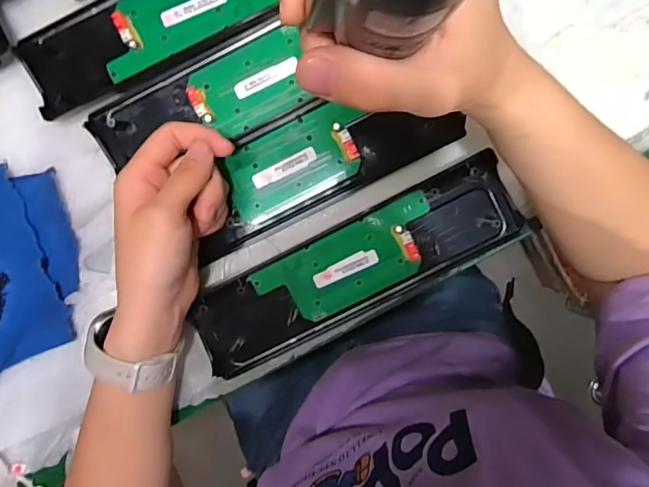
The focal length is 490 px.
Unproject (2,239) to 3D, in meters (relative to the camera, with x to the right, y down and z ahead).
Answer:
(-0.244, -0.003, 0.369)

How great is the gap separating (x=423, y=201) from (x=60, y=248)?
275 mm

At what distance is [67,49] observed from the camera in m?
0.354

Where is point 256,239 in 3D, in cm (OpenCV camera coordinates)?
(-5.2, -0.3, 37.0)

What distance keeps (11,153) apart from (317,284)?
0.833 ft

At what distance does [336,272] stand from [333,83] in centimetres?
20.1

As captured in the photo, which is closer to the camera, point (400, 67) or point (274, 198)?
point (400, 67)

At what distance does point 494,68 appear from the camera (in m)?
0.203

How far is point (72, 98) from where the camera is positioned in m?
0.350

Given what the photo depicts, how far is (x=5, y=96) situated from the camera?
0.363 meters

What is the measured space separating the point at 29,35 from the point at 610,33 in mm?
423

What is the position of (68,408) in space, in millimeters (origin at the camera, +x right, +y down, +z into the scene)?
(-198, 128, 375)

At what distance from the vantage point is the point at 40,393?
14.80 inches

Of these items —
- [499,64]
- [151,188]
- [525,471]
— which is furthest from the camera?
[151,188]

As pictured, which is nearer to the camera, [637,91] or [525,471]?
[525,471]

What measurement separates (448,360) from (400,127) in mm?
238

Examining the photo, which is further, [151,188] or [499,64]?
[151,188]

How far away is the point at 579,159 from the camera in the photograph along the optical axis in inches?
9.98

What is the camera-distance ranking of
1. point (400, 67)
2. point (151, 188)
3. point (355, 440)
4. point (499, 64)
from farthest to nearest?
1. point (355, 440)
2. point (151, 188)
3. point (499, 64)
4. point (400, 67)

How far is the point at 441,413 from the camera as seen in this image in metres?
0.317

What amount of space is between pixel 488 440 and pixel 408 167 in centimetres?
18.9

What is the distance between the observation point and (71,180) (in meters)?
0.370

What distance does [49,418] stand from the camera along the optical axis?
378 millimetres
